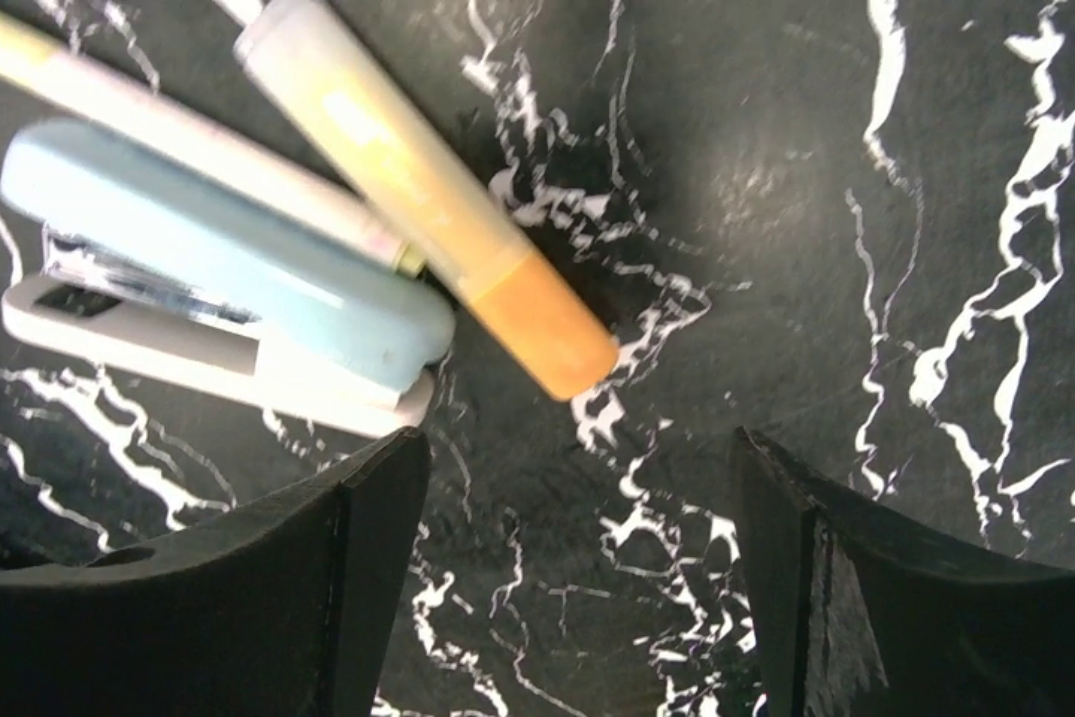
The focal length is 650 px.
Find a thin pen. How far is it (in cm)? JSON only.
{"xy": [154, 135], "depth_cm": 15.3}
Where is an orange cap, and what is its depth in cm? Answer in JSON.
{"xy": [544, 324], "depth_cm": 17.3}
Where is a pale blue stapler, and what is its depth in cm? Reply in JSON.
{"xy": [230, 306], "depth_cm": 16.2}
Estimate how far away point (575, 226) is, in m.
0.18
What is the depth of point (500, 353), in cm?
19.6
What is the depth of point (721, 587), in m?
0.25
